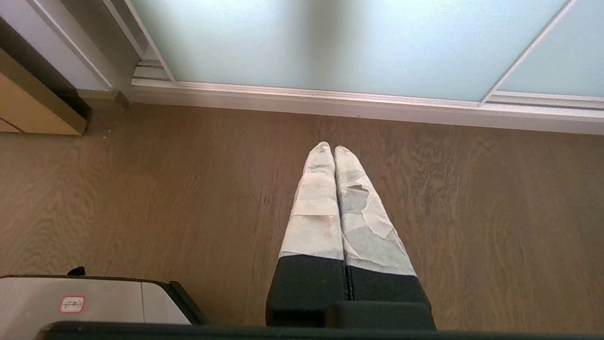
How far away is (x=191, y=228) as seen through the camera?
724mm

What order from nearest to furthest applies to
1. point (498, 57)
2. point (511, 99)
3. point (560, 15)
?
point (560, 15)
point (498, 57)
point (511, 99)

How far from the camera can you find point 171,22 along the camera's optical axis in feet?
2.053

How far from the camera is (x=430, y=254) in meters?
0.720

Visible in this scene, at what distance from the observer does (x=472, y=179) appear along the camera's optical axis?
2.610ft

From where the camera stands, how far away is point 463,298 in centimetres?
68.6

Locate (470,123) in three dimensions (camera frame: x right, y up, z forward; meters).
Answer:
(0.467, 0.127, 0.847)

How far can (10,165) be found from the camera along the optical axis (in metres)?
0.776

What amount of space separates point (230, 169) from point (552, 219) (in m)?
0.839

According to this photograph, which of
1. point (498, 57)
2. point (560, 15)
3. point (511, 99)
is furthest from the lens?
point (511, 99)

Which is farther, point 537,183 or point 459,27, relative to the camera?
point 537,183

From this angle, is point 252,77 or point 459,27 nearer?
point 459,27

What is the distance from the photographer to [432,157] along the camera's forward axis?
2.674 ft

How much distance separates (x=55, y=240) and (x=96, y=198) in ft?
0.412

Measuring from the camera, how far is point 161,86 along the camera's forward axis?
0.802 metres

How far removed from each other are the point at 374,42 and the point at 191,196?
55.6 cm

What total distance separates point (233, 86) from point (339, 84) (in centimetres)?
27.9

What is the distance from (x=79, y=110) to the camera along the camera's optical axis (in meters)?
0.818

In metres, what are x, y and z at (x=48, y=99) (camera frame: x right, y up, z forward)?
(-0.595, 0.162, 0.695)

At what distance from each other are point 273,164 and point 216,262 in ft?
0.909

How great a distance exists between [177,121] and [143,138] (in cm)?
10.0

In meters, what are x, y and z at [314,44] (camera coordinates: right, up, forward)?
(0.023, 0.268, 0.649)

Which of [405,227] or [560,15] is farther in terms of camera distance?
[405,227]
